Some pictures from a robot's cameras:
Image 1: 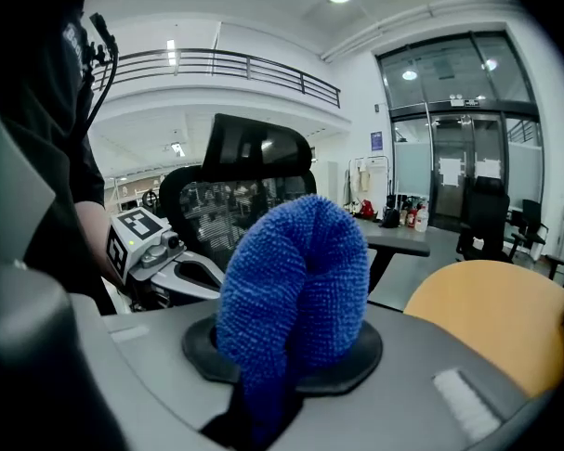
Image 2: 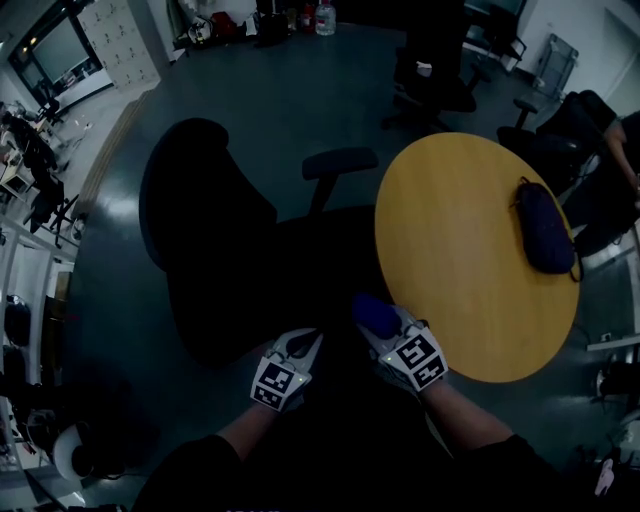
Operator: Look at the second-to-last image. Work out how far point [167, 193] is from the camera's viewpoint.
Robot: about 23.8 cm
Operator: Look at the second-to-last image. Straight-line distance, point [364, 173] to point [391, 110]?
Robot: about 174.1 cm
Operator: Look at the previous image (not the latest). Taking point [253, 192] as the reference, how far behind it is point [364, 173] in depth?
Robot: about 246.3 cm
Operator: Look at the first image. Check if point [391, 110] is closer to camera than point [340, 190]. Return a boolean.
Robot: true
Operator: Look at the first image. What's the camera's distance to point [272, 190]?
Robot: about 43.4 cm
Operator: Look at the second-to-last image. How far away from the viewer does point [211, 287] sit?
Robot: about 16.4 cm
